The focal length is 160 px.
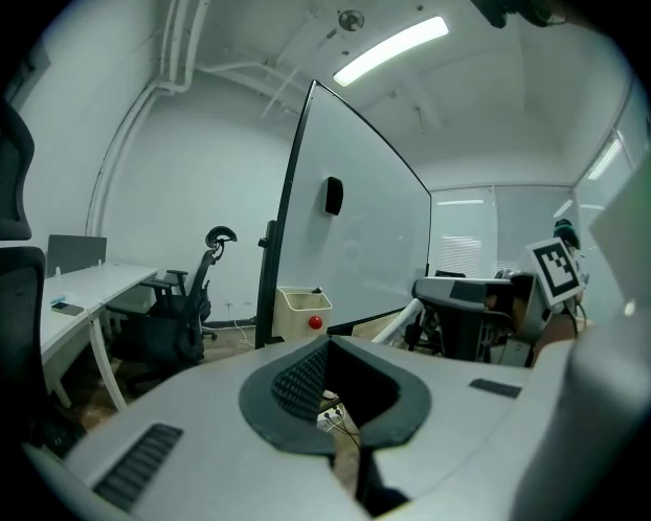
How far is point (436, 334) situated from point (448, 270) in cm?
97.0

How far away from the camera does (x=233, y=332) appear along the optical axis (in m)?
1.786

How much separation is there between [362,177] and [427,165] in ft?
8.672

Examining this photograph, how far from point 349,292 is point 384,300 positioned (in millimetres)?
277

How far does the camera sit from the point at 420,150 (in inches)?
89.75

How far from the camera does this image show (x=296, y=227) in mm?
419

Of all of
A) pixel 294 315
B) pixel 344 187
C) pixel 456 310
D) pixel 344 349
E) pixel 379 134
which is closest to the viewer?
pixel 344 349

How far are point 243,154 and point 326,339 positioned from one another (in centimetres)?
240.9

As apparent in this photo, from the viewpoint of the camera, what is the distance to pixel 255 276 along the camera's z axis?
2040 millimetres

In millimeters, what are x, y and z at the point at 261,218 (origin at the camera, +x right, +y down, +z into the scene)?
(-860, -565, 1987)

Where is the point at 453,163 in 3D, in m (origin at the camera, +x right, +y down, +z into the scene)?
(2.048, -1.549, 1.863)

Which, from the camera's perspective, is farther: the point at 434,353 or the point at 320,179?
the point at 434,353

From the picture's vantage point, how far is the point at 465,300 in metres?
0.123

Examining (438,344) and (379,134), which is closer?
(379,134)

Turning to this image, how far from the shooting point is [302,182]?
0.414 meters

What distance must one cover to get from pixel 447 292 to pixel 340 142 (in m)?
0.574

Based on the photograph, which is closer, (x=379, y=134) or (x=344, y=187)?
(x=344, y=187)

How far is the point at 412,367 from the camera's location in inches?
2.43

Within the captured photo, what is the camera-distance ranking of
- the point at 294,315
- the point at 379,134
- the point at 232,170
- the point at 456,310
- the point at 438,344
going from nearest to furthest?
the point at 456,310
the point at 294,315
the point at 379,134
the point at 438,344
the point at 232,170

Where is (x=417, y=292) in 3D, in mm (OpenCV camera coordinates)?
(104, 37, 163)

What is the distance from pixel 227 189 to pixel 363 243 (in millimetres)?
1900

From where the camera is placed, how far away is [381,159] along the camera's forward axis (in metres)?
0.639

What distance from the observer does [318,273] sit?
0.477m
